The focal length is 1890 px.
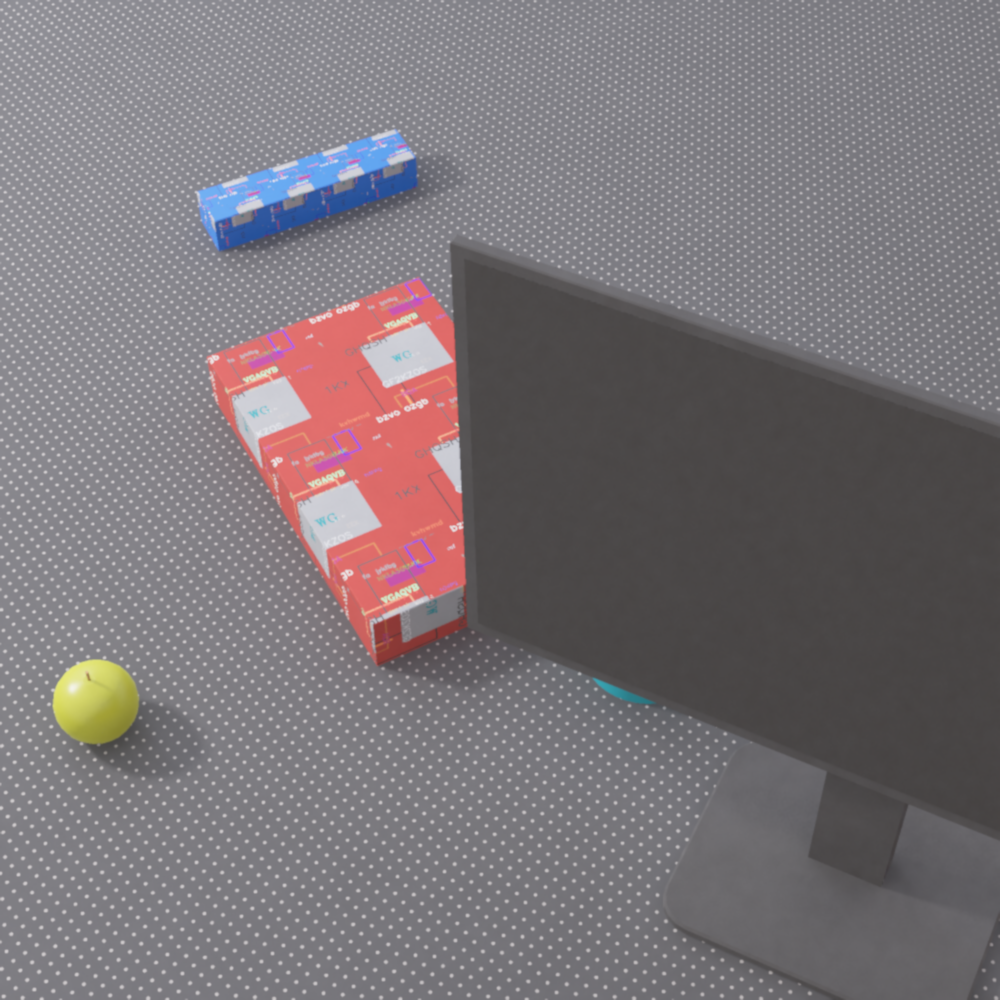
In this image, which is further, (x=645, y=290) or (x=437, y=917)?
(x=645, y=290)

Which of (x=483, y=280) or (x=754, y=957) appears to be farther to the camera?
(x=754, y=957)

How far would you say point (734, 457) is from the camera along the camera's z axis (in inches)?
42.20

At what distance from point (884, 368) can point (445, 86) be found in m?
0.571

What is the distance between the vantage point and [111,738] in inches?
55.88

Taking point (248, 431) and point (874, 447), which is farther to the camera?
point (248, 431)

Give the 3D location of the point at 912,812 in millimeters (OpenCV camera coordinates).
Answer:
(301, 228, 1381)

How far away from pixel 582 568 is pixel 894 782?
0.806ft

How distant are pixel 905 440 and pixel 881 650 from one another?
0.183 metres

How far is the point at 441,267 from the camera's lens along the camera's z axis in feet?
5.824

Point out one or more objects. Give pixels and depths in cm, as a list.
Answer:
- box (363, 456): 155.1 cm

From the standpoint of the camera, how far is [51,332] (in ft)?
5.665

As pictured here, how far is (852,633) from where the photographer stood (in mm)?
1136

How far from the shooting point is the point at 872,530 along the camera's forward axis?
1.062 metres

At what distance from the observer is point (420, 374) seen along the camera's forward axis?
5.282 ft

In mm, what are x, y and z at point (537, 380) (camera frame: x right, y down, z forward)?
(22, -70, 1104)

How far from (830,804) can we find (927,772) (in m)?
0.112

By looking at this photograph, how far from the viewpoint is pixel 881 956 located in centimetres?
130.8
